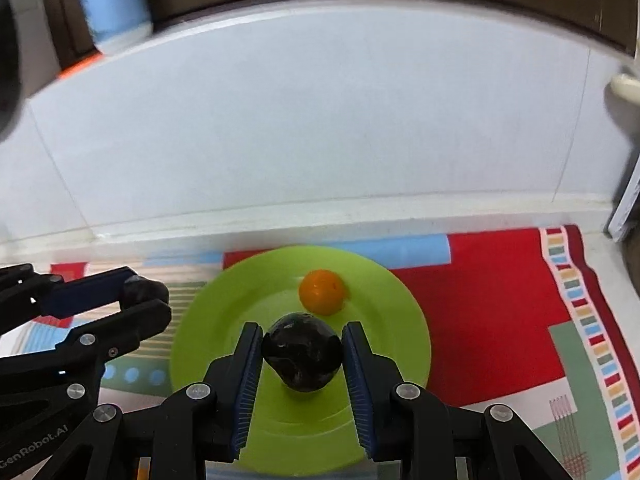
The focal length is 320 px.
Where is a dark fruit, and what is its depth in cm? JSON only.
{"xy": [301, 346], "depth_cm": 11.0}
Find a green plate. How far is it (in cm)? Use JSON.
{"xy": [301, 434], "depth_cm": 20.4}
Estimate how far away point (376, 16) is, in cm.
19.3
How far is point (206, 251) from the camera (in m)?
0.344
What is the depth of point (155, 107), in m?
0.246
